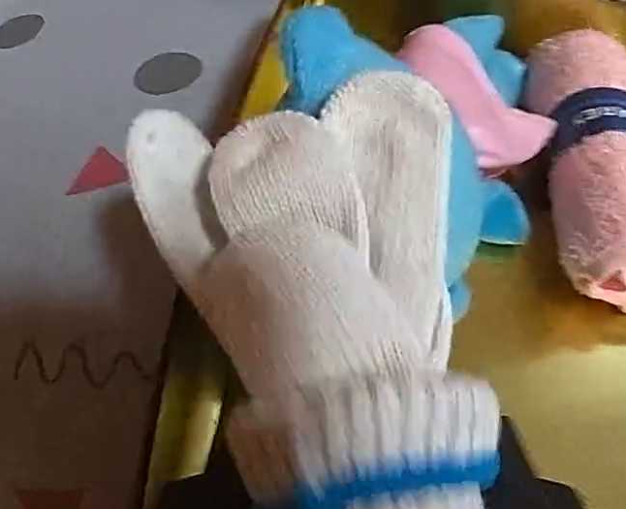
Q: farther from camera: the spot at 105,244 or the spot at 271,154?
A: The spot at 105,244
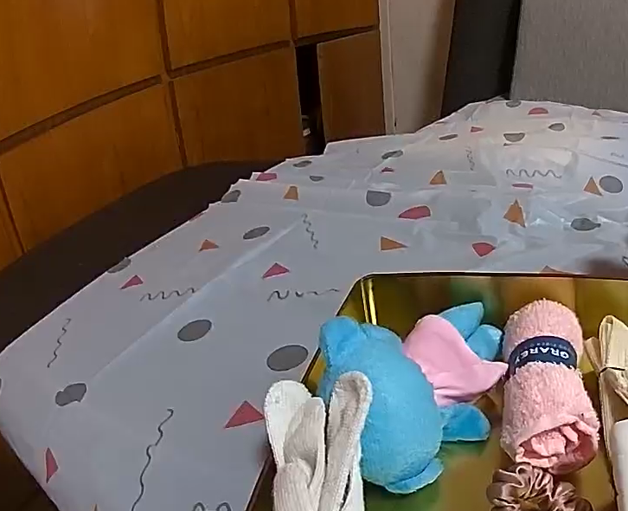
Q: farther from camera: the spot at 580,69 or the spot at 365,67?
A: The spot at 365,67
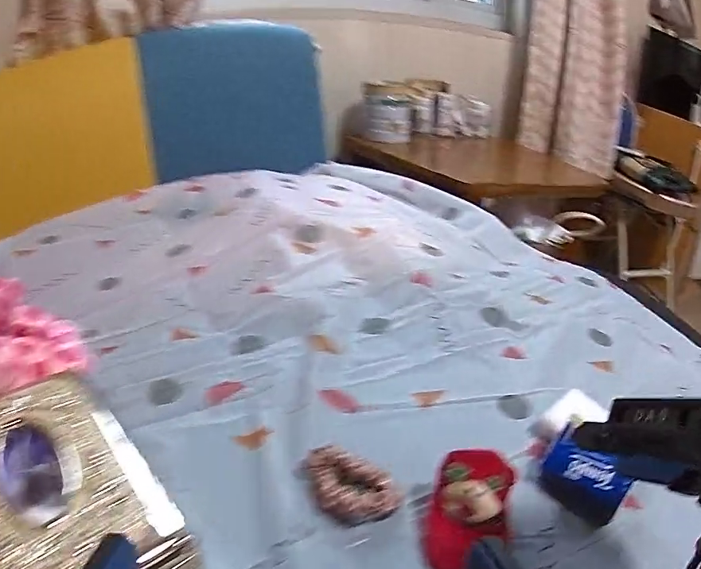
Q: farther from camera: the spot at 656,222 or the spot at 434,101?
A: The spot at 656,222
